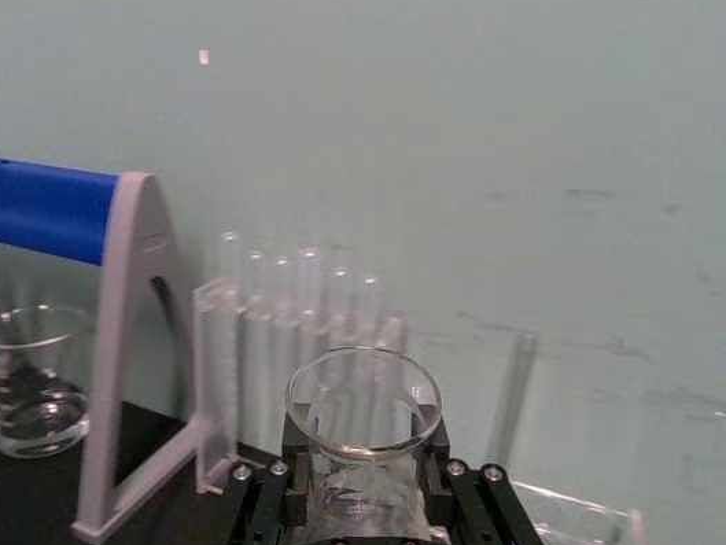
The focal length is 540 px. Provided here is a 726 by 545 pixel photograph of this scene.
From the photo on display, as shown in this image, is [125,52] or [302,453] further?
[125,52]

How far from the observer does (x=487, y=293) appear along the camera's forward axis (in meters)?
0.40

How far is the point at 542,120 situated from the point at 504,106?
2.6 centimetres

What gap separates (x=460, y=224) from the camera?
1.279ft

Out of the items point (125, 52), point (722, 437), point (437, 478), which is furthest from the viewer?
point (125, 52)

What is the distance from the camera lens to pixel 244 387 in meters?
0.50

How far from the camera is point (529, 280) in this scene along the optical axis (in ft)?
1.26

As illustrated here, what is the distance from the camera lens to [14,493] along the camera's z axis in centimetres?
43.8

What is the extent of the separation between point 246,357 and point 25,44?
1.210 ft

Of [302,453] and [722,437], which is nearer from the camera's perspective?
[302,453]

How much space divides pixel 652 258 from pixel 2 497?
0.53m

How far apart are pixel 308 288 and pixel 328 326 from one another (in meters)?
0.03

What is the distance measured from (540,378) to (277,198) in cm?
24.5

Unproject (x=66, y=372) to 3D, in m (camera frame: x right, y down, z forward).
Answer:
(-0.269, 0.091, 0.478)

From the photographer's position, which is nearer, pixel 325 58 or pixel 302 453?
pixel 302 453

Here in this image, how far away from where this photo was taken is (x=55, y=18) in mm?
474

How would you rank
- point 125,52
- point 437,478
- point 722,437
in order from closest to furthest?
1. point 437,478
2. point 722,437
3. point 125,52

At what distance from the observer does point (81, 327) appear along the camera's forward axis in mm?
485

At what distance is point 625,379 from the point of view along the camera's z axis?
1.244 feet

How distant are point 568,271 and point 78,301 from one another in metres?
0.49

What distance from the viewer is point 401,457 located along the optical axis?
0.470 feet

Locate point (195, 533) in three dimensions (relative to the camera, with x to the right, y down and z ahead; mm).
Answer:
(-131, 204, 420)

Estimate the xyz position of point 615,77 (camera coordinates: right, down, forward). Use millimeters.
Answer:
(152, -118, 328)
